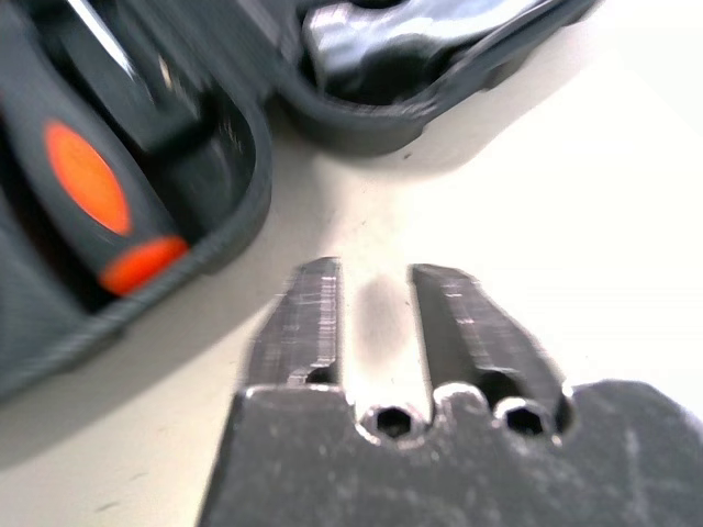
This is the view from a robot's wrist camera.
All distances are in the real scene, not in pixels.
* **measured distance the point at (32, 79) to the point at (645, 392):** 153 millimetres
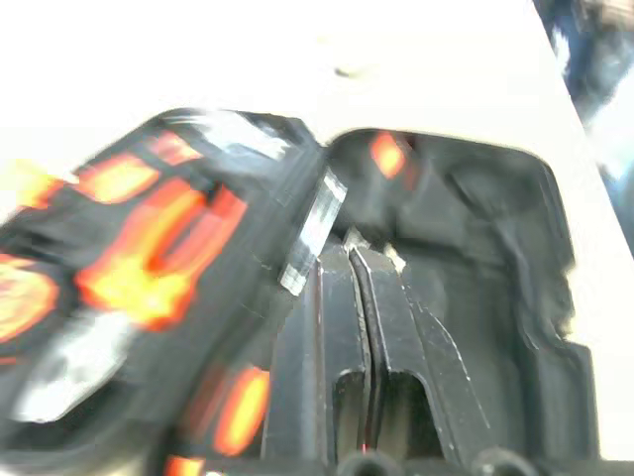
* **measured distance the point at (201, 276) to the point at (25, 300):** 87 millimetres
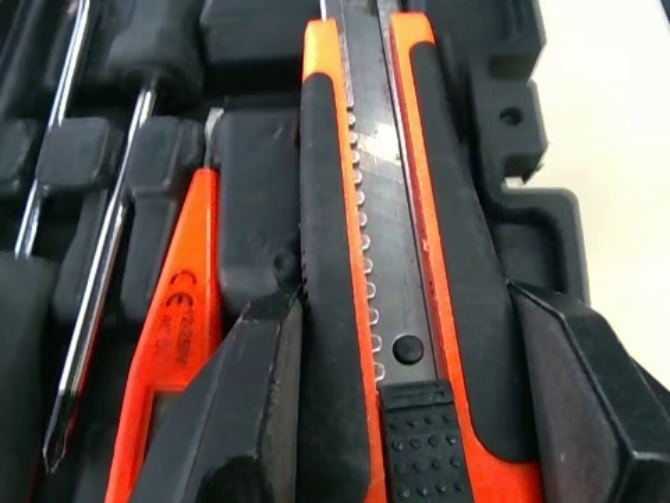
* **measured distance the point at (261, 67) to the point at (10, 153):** 65 millimetres
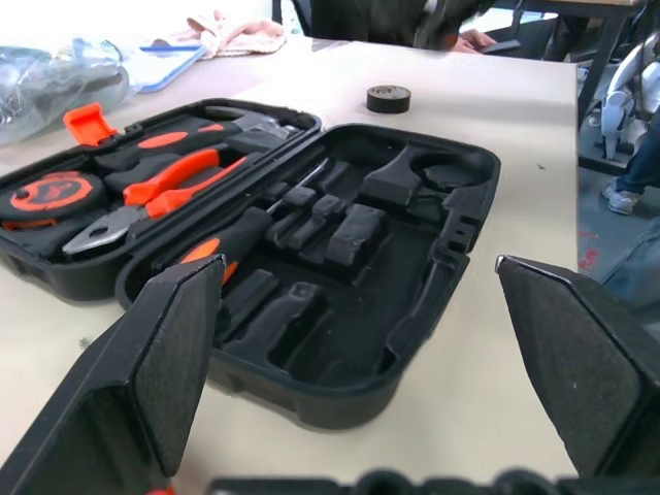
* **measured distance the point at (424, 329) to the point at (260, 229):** 113 millimetres
